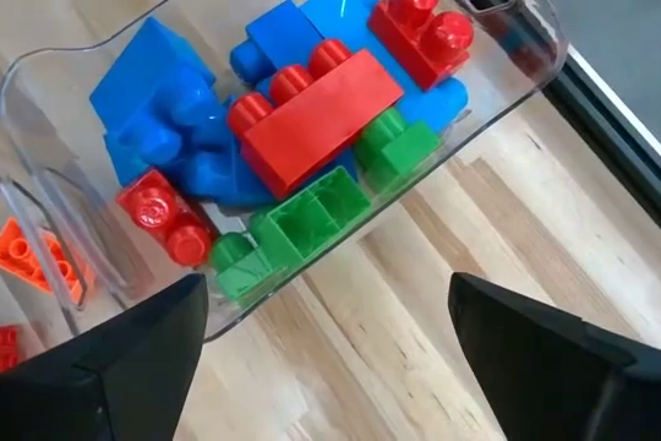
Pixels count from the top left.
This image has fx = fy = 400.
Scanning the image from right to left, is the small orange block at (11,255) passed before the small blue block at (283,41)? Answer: no
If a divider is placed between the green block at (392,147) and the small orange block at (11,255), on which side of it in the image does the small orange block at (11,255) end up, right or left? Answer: left
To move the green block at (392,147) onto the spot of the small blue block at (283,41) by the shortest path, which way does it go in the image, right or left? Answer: left
